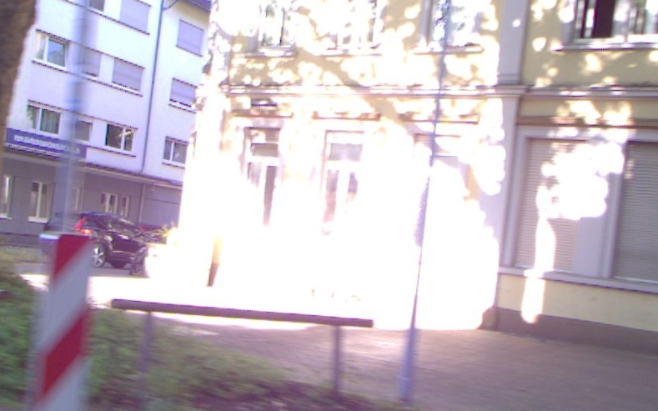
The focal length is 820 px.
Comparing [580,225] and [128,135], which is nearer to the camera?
[580,225]

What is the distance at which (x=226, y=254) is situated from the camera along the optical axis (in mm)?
20098

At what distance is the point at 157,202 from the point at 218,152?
19.8 m

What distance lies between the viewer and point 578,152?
16.3 metres

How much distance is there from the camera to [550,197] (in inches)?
646

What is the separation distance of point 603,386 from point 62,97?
28.6m

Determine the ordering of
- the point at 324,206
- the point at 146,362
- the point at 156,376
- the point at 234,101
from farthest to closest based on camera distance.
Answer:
the point at 234,101, the point at 324,206, the point at 156,376, the point at 146,362

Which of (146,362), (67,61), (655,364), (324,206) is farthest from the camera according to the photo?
(67,61)

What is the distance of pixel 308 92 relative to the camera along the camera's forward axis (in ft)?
62.8

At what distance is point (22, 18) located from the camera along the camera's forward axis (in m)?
8.86

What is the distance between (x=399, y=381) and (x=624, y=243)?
26.4 feet

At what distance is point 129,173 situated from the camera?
38008mm

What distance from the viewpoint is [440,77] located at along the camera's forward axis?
791cm

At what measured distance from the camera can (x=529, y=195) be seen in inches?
657

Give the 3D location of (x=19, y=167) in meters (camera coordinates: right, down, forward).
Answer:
(-12.26, -1.45, 32.33)

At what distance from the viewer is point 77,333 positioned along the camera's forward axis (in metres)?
3.44

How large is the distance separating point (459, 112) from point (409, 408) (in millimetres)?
10546

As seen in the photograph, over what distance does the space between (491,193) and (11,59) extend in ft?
34.1

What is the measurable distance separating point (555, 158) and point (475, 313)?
3315 millimetres

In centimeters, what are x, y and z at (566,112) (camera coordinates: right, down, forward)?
(458, -170, 1619)

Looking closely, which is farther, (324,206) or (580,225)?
(324,206)

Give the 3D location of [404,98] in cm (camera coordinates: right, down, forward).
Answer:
(161, -220, 1802)

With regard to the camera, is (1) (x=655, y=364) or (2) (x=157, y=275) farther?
(2) (x=157, y=275)
